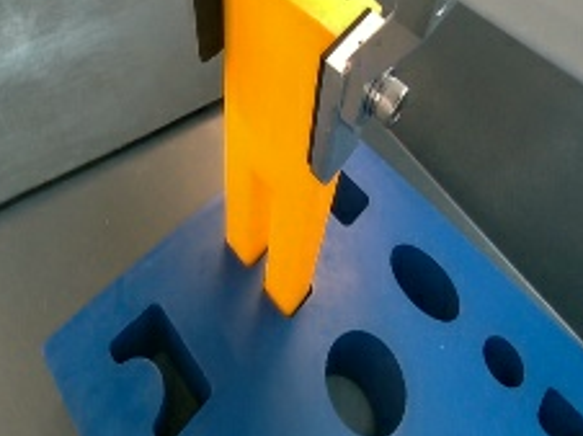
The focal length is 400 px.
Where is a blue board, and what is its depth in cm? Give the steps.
Location: (470, 388)
Edge pixels: (68, 325), (555, 325)
Size in the image = 555 - 68 = 487 px
Physical size: about 27.8 cm
Distance = focal length * physical size / size in the image = 400 * 27.8 / 487 = 22.8 cm
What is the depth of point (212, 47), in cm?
15.4
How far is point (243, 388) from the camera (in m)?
0.20
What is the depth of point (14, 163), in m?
0.30
